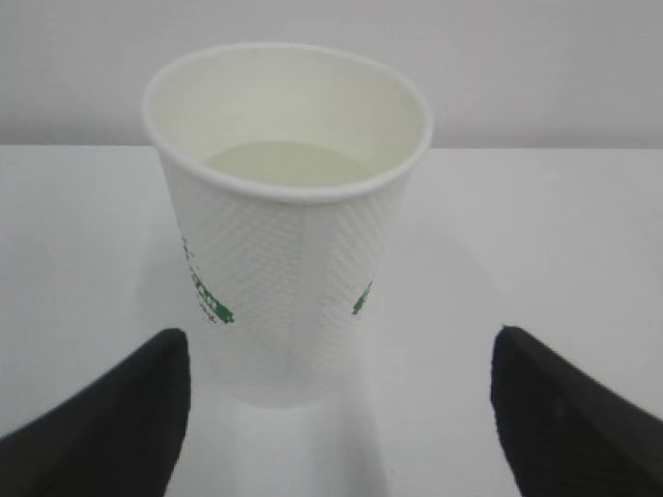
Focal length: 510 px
Prompt: i need the depth for pixel [412, 233]
Response: around 27.6 cm

Prompt: Tell me the distance from the viewpoint to the cup at pixel [285, 259]. Don't guess: give "absent" if it isn't shown.
Response: around 12.1 cm

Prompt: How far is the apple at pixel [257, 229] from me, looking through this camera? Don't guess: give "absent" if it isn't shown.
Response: absent

Prompt: Which is more close to camera, pixel [631, 109] or pixel [315, 147]?
Response: pixel [315, 147]

